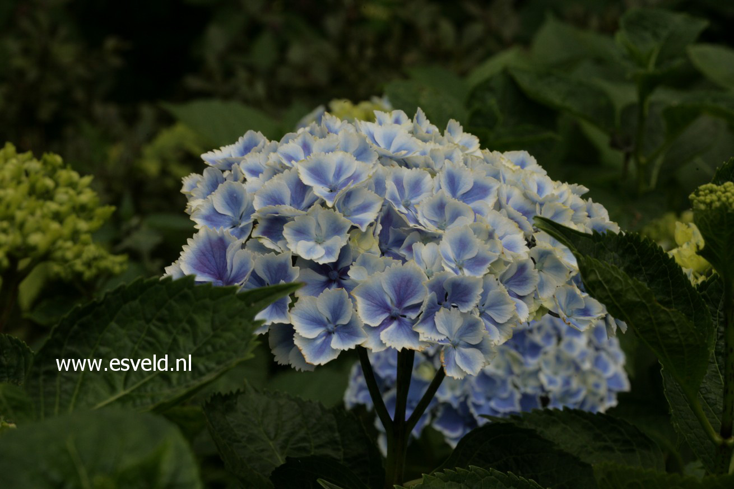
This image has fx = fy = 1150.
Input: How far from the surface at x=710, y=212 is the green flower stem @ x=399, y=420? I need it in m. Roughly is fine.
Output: 0.15 m
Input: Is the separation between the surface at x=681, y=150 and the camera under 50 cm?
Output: no
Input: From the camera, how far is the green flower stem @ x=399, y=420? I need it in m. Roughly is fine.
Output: 0.46 m
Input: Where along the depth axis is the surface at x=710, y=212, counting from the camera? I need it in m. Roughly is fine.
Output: 0.39 m
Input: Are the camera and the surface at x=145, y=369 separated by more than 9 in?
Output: yes
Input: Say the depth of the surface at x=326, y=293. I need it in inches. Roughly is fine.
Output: 17 in
